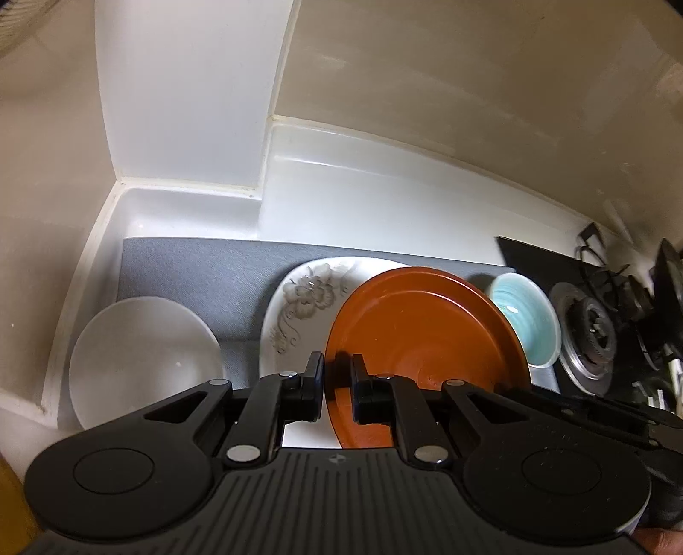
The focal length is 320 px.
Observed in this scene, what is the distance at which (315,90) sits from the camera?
334 mm

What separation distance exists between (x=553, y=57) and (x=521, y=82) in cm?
6.5

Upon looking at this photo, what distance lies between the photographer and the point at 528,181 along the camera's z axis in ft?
1.54

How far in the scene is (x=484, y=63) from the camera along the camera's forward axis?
0.29 meters

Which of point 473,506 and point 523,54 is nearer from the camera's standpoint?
point 473,506

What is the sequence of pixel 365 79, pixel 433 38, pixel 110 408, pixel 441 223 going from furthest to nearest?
1. pixel 441 223
2. pixel 365 79
3. pixel 433 38
4. pixel 110 408

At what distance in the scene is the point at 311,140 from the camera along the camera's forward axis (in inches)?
15.22

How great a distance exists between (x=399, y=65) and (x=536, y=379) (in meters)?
0.42

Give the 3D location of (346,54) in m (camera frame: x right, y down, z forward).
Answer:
(0.009, -0.262, 0.293)

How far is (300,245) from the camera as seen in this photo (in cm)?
32.2

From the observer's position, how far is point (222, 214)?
0.30 m

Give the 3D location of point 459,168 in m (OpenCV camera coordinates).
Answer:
(0.182, -0.178, 0.437)

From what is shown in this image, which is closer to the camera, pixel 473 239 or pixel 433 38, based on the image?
pixel 433 38

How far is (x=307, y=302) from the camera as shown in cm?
27.4

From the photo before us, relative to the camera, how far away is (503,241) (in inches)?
18.03

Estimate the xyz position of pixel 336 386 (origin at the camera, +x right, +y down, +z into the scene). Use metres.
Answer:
(-0.001, 0.046, 0.145)

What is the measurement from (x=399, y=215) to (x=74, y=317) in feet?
1.24

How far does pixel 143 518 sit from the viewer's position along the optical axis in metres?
0.04

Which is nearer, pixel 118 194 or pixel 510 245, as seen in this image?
pixel 118 194

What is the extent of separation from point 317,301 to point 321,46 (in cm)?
27.9

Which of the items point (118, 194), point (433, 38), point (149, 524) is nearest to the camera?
point (149, 524)

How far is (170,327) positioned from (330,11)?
33.7cm

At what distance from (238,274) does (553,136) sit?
0.49 meters
